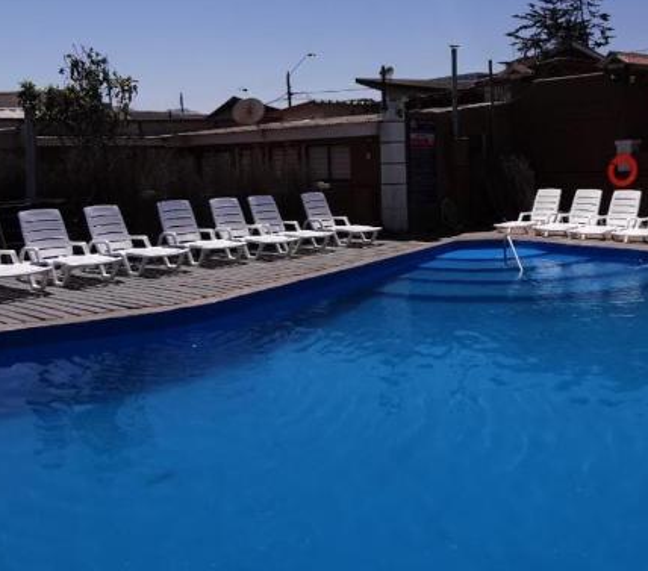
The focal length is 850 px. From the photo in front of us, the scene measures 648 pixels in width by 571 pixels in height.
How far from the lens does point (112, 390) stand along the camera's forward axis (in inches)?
316

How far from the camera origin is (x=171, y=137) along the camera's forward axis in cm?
1839

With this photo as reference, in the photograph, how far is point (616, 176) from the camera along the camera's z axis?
16857 mm

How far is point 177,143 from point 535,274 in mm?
8932

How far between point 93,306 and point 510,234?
315 inches

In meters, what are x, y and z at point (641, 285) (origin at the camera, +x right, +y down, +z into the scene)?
(4.49, 0.01, 11.77)

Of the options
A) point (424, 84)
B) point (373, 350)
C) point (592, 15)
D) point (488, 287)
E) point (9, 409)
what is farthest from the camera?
point (592, 15)

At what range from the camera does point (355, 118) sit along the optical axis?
1675cm

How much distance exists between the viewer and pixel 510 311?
35.1ft

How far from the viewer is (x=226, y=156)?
1757 cm

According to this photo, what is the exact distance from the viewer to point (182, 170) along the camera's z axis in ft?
53.8

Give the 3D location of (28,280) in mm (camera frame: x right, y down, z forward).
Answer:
(-3899, -88, 11771)

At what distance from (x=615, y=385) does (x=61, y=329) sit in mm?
5515

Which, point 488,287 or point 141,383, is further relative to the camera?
point 488,287

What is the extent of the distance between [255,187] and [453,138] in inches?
159

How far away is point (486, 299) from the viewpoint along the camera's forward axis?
37.7 ft

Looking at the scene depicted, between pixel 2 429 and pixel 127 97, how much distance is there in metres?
10.4

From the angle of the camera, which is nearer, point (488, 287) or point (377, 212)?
point (488, 287)

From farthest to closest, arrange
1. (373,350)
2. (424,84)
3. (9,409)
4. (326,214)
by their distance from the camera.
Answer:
1. (424,84)
2. (326,214)
3. (373,350)
4. (9,409)

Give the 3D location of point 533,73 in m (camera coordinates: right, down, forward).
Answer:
(4.88, -4.92, 19.15)

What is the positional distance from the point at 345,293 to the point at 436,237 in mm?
4024

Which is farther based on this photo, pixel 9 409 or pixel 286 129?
pixel 286 129

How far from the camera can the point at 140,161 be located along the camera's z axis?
16.3 meters
